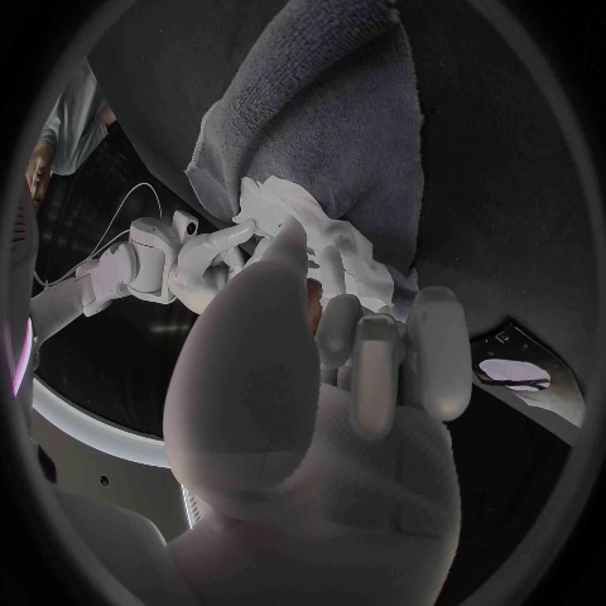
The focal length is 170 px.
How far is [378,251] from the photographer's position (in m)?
0.121

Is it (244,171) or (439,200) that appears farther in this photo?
(244,171)

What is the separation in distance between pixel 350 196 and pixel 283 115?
5.0 cm

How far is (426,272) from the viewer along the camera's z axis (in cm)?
10.6

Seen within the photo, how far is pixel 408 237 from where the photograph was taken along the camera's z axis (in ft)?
0.285

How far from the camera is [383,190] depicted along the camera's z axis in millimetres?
72

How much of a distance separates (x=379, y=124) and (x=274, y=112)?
5.0 cm

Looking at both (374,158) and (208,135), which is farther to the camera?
(208,135)

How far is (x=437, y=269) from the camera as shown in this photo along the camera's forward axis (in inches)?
3.72

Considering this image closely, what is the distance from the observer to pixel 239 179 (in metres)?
0.136

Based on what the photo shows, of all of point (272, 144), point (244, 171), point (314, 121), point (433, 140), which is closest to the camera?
point (433, 140)

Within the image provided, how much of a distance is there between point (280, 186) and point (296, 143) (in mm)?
45

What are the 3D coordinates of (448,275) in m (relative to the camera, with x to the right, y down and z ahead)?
(0.098, -0.015, 0.090)

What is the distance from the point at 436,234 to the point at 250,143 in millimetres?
118

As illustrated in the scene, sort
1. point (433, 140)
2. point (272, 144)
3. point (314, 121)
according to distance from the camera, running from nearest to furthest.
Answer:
point (433, 140), point (314, 121), point (272, 144)

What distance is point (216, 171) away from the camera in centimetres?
14.9

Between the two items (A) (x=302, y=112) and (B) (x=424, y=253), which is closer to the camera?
(A) (x=302, y=112)

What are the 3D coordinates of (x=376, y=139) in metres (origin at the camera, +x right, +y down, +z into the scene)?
(0.028, -0.052, 0.052)

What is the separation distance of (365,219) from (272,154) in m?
0.069

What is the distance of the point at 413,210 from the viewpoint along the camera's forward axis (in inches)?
2.75

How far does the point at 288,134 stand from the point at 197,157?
119 millimetres

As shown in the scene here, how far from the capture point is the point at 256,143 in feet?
0.285

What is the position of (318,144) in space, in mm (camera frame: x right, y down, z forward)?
(7, -63, 71)
